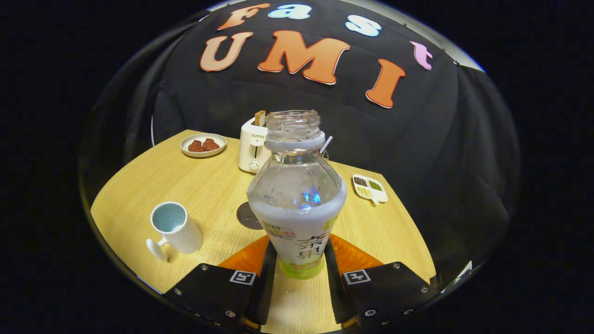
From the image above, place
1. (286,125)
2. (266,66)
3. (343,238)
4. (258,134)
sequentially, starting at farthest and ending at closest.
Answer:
(266,66) → (258,134) → (343,238) → (286,125)

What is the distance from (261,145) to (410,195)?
0.960 metres

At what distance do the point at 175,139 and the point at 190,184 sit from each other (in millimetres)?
479

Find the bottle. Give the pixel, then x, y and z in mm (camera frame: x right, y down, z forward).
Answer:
[297, 194], at (-2, 12, 74)

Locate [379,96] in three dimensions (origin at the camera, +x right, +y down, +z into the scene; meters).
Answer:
(0.359, -0.400, 0.544)

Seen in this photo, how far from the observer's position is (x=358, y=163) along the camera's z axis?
744mm

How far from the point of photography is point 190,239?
184 mm

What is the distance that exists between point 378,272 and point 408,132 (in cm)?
81.2

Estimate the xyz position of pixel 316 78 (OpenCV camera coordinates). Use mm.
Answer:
(66, -458, 524)

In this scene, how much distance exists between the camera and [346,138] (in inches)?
26.55

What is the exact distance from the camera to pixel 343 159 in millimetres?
736

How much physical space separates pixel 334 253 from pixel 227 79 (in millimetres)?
831

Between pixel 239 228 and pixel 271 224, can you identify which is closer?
pixel 271 224

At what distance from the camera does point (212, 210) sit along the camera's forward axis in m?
0.303

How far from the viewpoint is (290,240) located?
0.281ft

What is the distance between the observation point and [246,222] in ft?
0.988

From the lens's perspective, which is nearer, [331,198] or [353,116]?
[331,198]

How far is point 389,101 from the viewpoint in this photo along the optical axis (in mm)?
550
